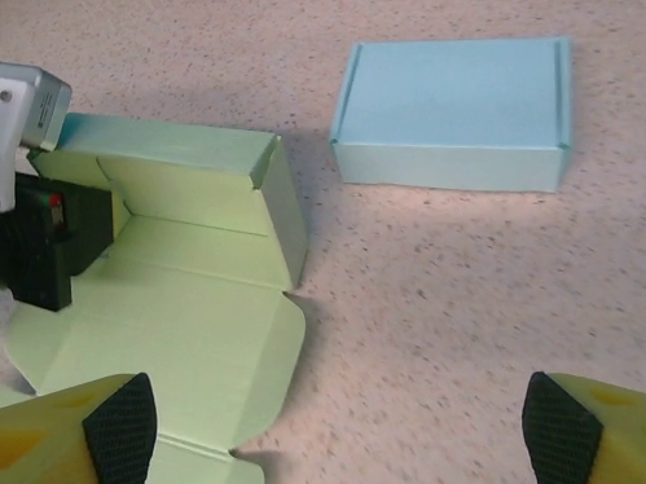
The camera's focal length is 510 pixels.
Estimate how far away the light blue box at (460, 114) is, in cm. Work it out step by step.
Actual size ≈ 15.3 cm
Edges: (335, 114), (571, 114)
Apparent size = 571 - 335 = 236 px
Depth = focal length · actual size / apparent size = 510 · 15.3 / 236 = 33.1 cm
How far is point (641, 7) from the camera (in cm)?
40.8
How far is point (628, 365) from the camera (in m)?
0.271
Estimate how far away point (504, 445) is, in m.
0.264
